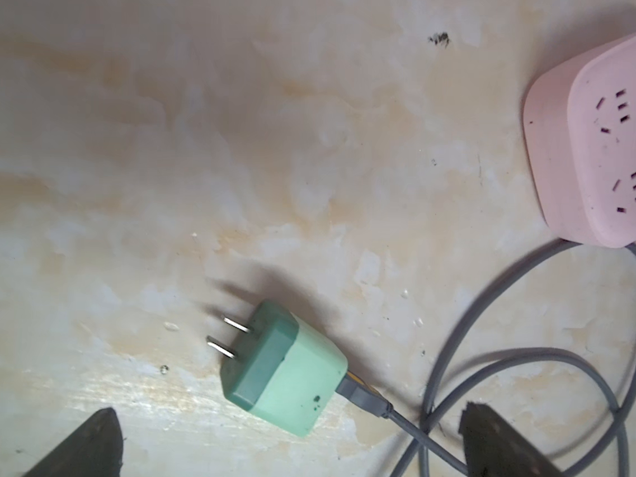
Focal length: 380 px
the camera and the spot at pixel (335,241) less than 400 mm apart? Return JSON. Answer: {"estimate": true}
the camera and the spot at pixel (583,349) less than 600 mm apart? Return JSON. Answer: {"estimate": true}
the camera and the spot at pixel (49,51) less than 230 mm apart? Return JSON. Answer: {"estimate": true}
the camera and the spot at pixel (334,388) less than 400 mm apart? Return JSON. Answer: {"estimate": true}
the camera and the spot at pixel (486,43) less than 90 mm apart? Return JSON. Answer: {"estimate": false}
the camera and the spot at pixel (310,304) less than 100 mm apart? Return JSON. Answer: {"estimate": false}
Report the depth value at the spot at pixel (23,336). Use millimetres. Return JSON. Answer: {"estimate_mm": 148}
